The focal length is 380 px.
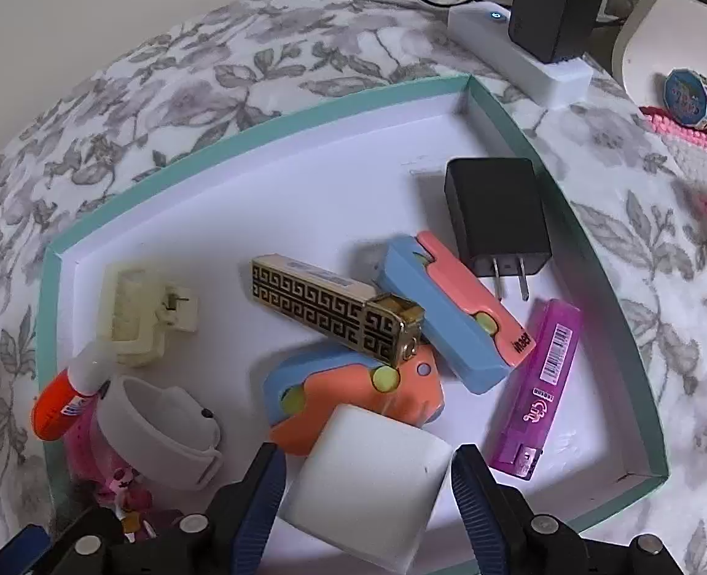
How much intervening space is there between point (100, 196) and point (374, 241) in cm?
22.1

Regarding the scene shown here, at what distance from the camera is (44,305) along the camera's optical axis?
181 mm

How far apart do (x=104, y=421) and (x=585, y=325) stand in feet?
0.714

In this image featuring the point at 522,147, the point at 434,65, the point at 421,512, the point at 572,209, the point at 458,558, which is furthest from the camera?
the point at 434,65

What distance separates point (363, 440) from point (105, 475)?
0.162 m

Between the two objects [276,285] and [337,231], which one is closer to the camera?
[276,285]

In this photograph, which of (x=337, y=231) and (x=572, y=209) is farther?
(x=337, y=231)

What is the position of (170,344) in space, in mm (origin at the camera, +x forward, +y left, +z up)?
(182, 97, -27)

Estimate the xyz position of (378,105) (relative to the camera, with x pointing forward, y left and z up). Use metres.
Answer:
(0.201, -0.013, 0.106)

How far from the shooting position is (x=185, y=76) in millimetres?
284

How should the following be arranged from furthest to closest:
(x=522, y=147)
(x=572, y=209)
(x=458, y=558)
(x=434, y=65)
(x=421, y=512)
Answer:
(x=434, y=65) → (x=522, y=147) → (x=572, y=209) → (x=458, y=558) → (x=421, y=512)

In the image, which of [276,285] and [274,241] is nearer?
[276,285]

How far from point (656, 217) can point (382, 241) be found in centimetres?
17.1

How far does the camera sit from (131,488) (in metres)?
0.149

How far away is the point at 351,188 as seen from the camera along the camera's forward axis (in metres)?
0.200

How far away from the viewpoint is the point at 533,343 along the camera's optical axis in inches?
5.48

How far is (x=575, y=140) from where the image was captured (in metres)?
0.201

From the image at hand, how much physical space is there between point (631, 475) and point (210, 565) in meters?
0.174

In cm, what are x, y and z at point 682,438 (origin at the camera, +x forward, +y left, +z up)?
(12.7, -16.9, -6.8)

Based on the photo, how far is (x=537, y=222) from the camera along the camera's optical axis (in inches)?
5.85

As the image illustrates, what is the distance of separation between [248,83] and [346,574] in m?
0.322

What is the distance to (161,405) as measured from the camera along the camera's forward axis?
16.4 centimetres

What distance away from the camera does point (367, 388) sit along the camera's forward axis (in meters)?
0.138
